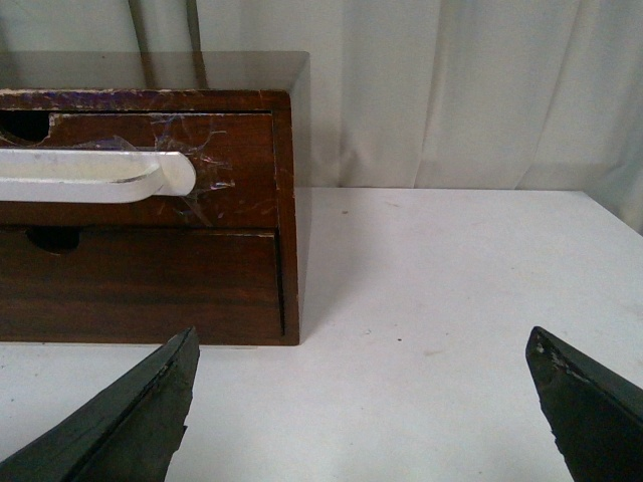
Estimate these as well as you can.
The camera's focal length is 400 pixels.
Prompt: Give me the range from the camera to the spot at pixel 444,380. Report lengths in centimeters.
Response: 32.9 centimeters

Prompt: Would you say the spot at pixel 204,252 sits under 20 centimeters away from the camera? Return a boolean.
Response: False

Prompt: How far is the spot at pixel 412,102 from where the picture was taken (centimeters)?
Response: 58.1 centimeters

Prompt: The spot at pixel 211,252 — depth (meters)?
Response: 0.295 meters

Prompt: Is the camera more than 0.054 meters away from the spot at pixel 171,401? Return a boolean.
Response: True

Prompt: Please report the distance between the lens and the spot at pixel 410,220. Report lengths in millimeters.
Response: 573 millimeters

